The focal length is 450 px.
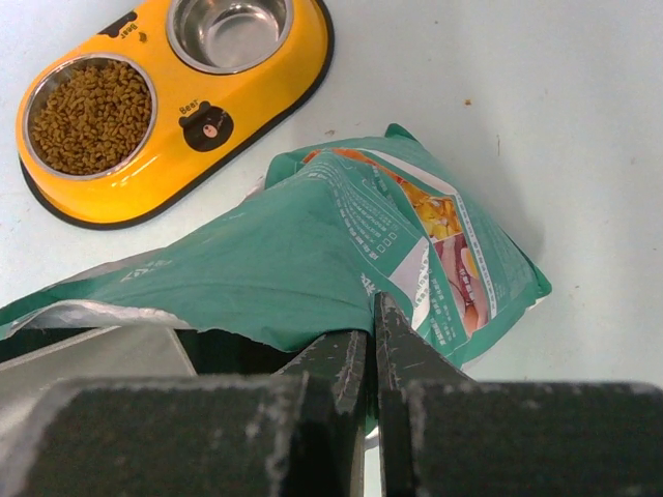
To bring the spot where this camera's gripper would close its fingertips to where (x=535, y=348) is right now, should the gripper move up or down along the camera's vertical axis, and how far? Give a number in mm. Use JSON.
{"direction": "down", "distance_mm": 79}

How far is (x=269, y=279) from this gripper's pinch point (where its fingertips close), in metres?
0.038

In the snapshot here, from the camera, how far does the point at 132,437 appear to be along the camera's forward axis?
3.4cm

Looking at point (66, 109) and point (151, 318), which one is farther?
point (66, 109)

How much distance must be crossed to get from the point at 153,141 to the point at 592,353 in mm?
475

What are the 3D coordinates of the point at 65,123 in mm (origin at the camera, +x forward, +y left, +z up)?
(491, 276, 131)

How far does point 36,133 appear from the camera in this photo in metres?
0.484

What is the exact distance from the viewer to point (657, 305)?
402mm

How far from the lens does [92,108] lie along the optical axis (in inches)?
18.70

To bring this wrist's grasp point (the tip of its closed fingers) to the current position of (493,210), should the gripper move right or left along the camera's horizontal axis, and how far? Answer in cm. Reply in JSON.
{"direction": "right", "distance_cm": 15.3}

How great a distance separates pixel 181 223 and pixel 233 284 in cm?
38.3

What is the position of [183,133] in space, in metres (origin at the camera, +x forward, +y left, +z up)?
(0.459, 0.145, 0.115)

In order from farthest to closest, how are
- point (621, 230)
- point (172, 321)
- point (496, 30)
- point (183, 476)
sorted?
1. point (496, 30)
2. point (621, 230)
3. point (172, 321)
4. point (183, 476)

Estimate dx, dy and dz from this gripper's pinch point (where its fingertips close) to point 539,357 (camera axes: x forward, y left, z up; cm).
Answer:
(26.0, -18.5, -8.7)

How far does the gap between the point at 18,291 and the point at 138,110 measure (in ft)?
0.749

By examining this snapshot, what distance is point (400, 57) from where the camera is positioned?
492 mm

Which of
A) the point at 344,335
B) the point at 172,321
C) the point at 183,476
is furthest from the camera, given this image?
the point at 172,321

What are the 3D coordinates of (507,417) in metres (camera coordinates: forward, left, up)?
(0.032, -0.013, -0.013)

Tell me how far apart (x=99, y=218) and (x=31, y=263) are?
8.7 centimetres

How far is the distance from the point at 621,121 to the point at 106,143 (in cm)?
53.7

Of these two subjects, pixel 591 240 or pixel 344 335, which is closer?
pixel 344 335

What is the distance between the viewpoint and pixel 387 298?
13.3 cm

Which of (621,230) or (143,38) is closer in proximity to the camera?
(621,230)

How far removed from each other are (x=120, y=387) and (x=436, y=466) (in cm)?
2.5

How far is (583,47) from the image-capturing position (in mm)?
466

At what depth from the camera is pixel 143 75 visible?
47.4 cm

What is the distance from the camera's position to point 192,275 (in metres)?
0.133
